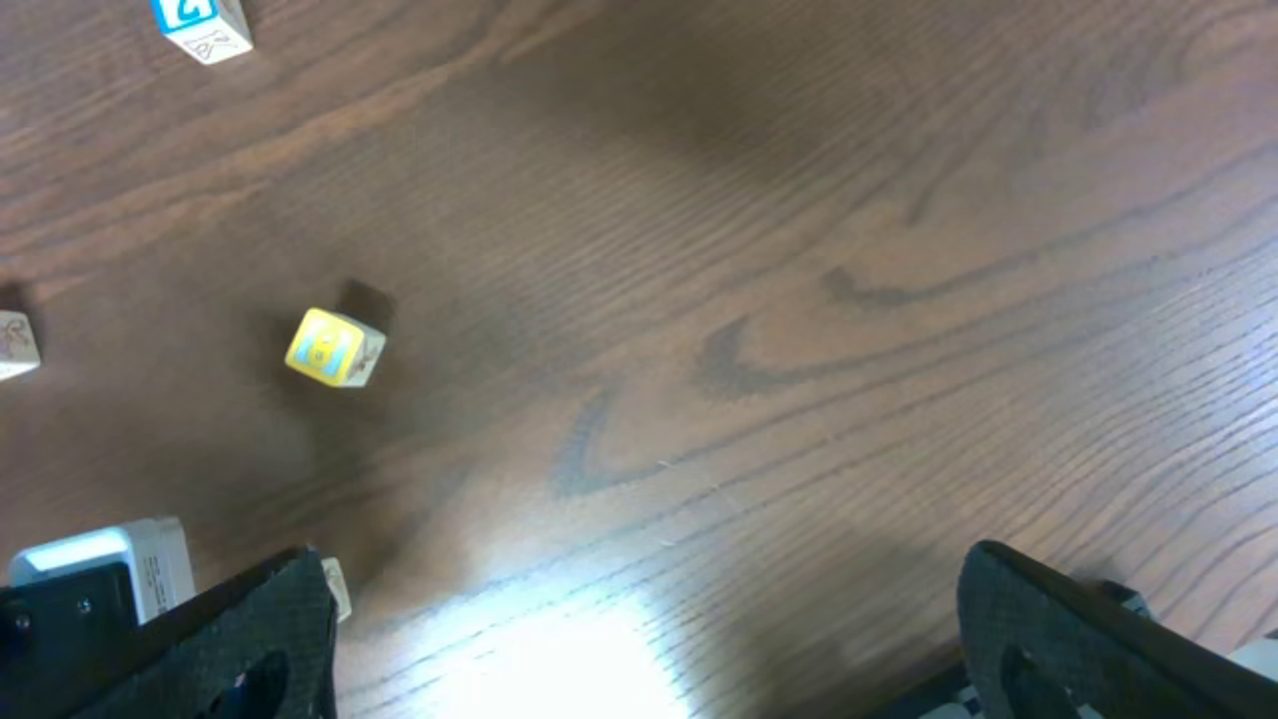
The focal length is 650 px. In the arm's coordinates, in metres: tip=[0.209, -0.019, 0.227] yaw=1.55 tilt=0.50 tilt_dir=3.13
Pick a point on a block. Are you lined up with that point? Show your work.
Block: at (334, 350)
Going straight down, the gripper lands at: (638, 460)
Error right in the image: about -0.145 m
Error up in the image: about 0.054 m
Image right, in the arm's axes = (cos(yaw), sin(yaw)) = (cos(1.55), sin(1.55)) = (0.021, 1.000)
Image up, in the arm's axes = (-sin(yaw), cos(yaw)) = (-1.000, 0.021)
Move = error right * image right + error up * image up = -0.145 * (0.021, 1.000) + 0.054 * (-1.000, 0.021) = (-0.057, -0.144) m
New position = tip + move = (0.209, -0.019) + (-0.057, -0.144) = (0.152, -0.163) m
Distance to move = sqrt((-0.057)^2 + (-0.144)^2) = 0.155 m
Lined up (within 0.02 m)? 0.155 >= 0.02, so no
